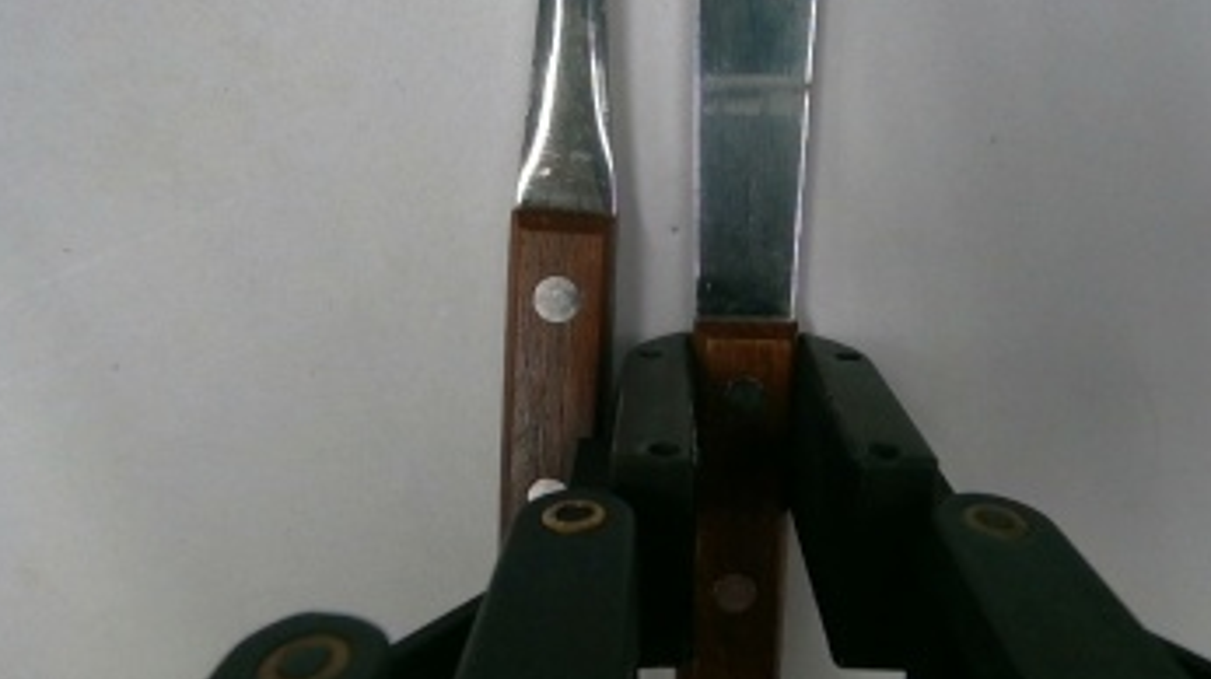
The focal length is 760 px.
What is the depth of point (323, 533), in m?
0.110
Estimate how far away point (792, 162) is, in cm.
8.5
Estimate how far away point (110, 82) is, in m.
0.095
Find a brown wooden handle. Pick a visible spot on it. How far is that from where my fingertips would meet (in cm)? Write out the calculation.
Where the fingertips would meet: pixel (724, 384), depth ≈ 11.2 cm
Brown wooden handle: pixel (558, 299), depth ≈ 9.4 cm
Forward = object depth − fingertip depth = 9.4 − 11.2 = -1.8 cm
Right of the fingertips ≈ -2.2 cm
Down from the fingertips ≈ -1.2 cm
Distance = √(forward² + right² + down²) = √((-1.8)² + (-2.2)² + (-1.2)²) = 3.1 cm
